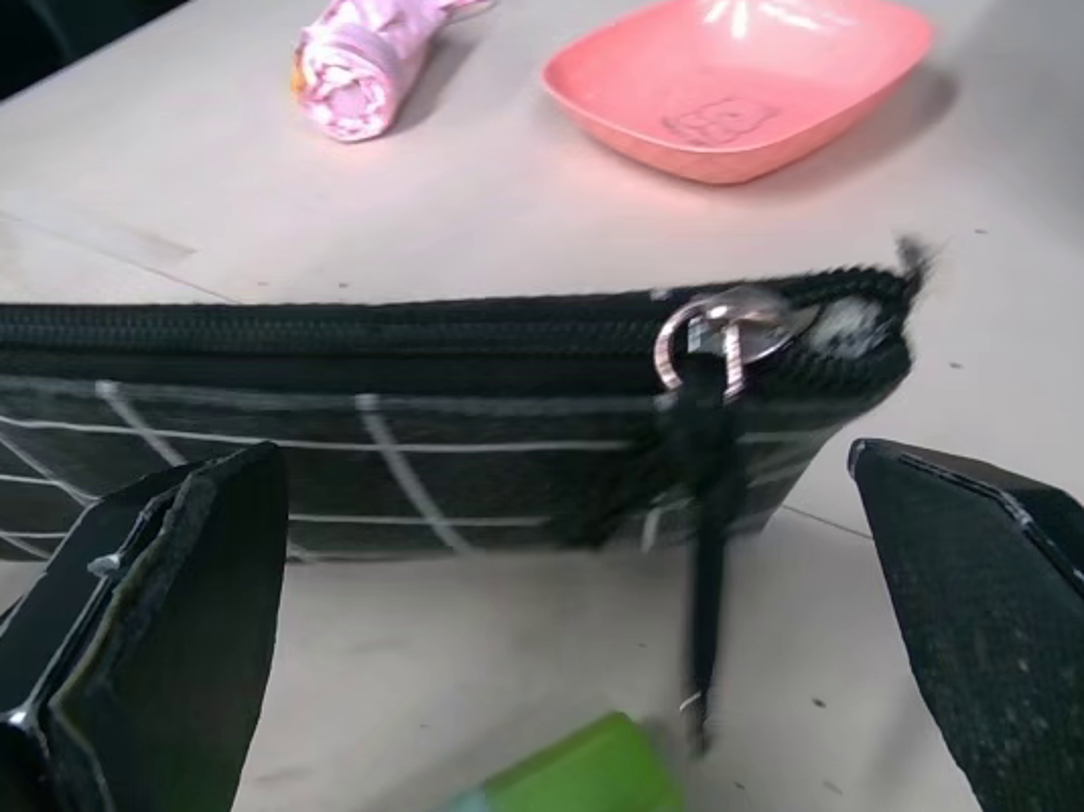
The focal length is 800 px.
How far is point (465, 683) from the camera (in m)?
0.196
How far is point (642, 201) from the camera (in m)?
0.330
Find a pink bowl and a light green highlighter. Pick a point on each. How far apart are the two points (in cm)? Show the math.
Pink bowl: pixel (717, 84), depth ~ 36.6 cm
Light green highlighter: pixel (591, 804), depth ~ 15.8 cm
Gap across the image ~ 23.8 cm
Depth gap = 36.6 - 15.8 = 20.8 cm
Straight-line distance = sqrt(gap across the image**2 + depth gap**2) = sqrt(23.8**2 + 20.8**2) = 31.6 cm
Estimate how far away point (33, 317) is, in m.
0.104
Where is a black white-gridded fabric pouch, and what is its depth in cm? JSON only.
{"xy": [644, 423], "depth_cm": 9.8}
